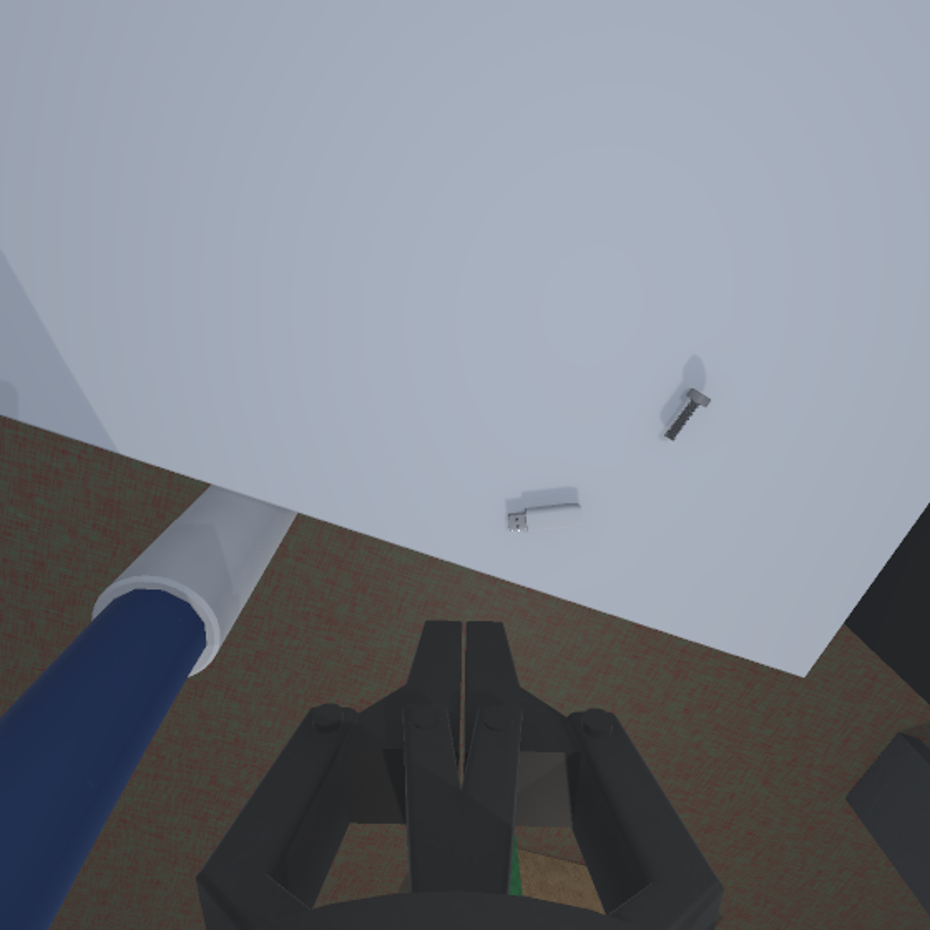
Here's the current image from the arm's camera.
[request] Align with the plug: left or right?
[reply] Right
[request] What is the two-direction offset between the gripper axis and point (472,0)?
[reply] Right: 0.002 m and up: 0.200 m
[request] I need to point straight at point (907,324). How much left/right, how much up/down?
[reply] Right: 0.282 m and up: 0.030 m
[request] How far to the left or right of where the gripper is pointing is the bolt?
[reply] Right: 0.144 m
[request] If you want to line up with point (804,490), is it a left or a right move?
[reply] Right
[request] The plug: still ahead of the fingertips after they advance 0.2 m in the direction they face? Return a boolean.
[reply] True
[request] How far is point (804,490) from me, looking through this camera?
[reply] Approx. 0.413 m
